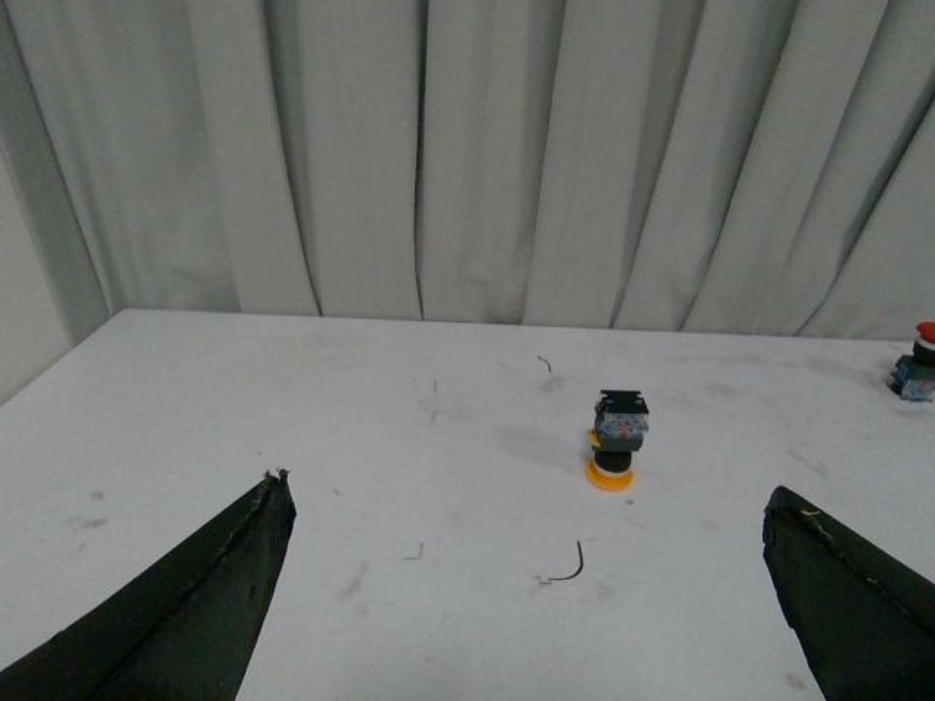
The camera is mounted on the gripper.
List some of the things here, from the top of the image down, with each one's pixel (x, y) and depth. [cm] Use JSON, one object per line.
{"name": "grey curtain", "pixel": [764, 167], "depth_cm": 56.5}
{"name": "black and orange object", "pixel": [621, 418], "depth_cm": 43.5}

